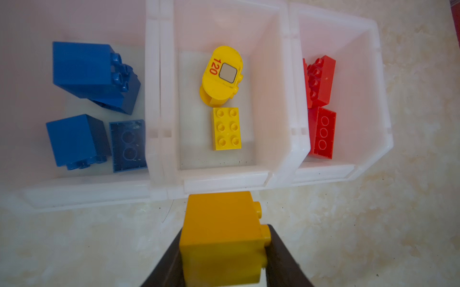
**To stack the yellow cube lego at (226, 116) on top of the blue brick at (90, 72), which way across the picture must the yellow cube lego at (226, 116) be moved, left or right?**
left

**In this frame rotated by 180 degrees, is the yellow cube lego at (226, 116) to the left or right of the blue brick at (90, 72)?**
left

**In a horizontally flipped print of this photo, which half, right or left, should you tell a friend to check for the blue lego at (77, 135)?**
right

